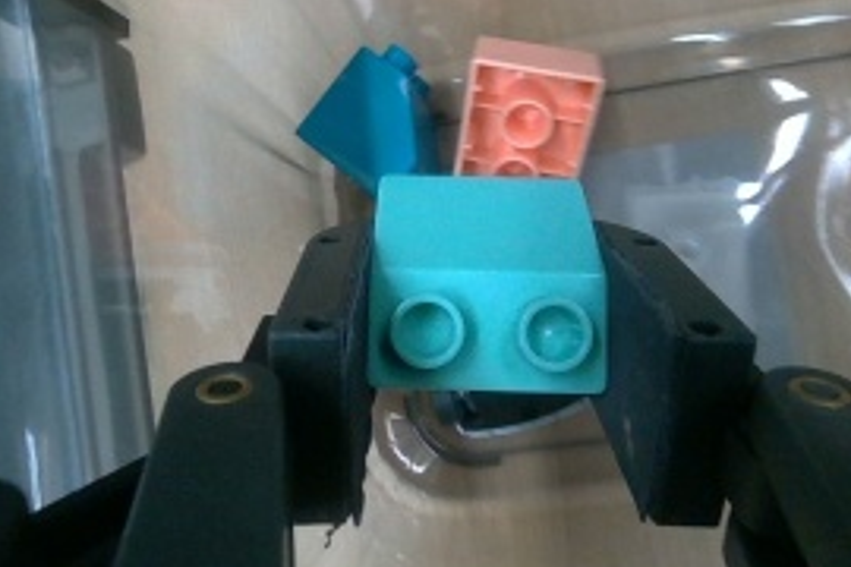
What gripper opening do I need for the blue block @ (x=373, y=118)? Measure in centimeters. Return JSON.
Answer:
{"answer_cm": 3.3}
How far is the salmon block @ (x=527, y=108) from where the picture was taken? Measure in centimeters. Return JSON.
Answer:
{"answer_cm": 17.0}
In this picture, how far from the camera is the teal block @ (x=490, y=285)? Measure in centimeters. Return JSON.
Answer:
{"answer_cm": 9.6}
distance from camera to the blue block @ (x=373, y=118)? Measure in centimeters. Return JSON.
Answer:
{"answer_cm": 16.9}
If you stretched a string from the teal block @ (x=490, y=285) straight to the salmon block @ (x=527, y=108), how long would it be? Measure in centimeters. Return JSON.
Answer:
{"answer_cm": 8.6}
